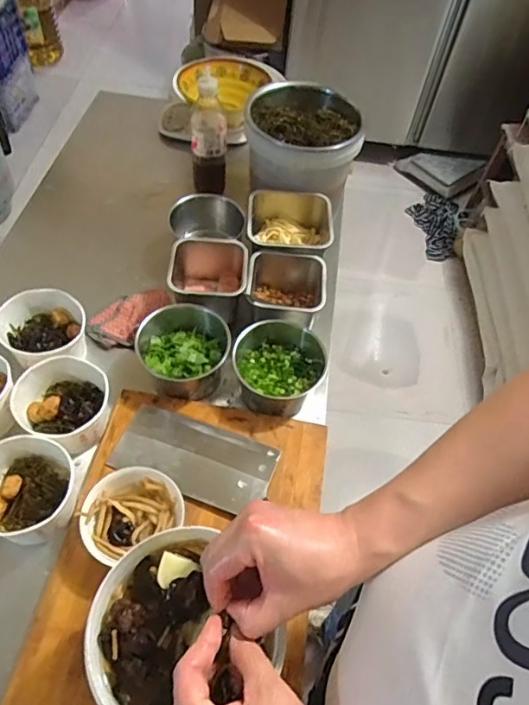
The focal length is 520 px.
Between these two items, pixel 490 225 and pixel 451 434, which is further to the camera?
pixel 490 225

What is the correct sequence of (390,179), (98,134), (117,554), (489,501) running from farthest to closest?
(390,179)
(98,134)
(117,554)
(489,501)

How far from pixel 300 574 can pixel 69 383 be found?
46.3 cm

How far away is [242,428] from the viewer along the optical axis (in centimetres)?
72.8

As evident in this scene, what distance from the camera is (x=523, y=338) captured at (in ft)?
5.46

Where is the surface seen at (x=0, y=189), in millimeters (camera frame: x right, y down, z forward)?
(-980, -605, 1927)

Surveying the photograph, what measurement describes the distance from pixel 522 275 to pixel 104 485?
1585 millimetres

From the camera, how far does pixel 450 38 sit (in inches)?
82.08

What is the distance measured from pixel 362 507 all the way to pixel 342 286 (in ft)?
5.89

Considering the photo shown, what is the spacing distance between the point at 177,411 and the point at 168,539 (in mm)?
251

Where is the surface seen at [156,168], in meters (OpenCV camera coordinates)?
(-0.273, -0.469, 1.319)

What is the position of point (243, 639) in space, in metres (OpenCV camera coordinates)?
(-0.016, 0.219, 0.396)

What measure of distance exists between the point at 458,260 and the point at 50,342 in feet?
6.33

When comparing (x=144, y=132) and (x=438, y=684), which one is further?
(x=144, y=132)

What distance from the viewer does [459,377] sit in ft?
6.26

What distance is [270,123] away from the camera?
87.7cm

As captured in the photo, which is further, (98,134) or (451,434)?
(98,134)

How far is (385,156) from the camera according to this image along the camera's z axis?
2.52 metres

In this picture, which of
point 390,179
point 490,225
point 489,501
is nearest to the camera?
point 489,501

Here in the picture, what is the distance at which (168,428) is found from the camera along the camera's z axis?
71.8cm

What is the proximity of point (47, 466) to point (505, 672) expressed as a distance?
0.57 metres

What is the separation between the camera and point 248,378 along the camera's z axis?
755mm

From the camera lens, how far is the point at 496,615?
272 millimetres
